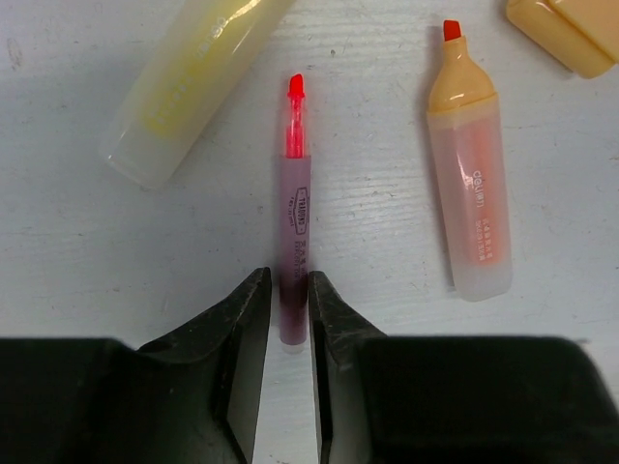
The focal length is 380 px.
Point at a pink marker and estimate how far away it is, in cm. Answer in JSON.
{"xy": [297, 163], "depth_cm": 12.9}
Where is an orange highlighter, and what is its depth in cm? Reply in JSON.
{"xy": [462, 111], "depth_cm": 12.5}
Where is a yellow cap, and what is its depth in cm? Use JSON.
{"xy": [576, 31], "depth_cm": 11.6}
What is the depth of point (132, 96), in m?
0.118
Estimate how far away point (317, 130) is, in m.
0.133
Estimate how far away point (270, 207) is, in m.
0.142
